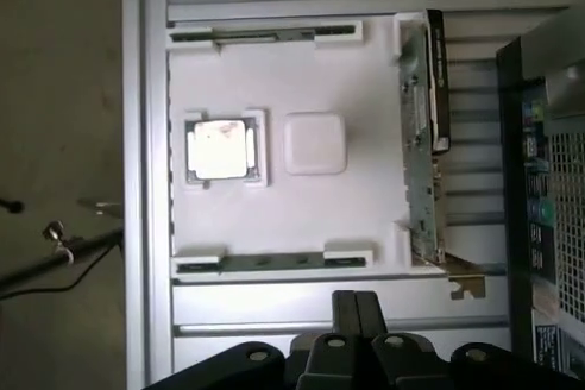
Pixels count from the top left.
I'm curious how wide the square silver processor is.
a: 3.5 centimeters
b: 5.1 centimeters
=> b
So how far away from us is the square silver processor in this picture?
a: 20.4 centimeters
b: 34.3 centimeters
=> b
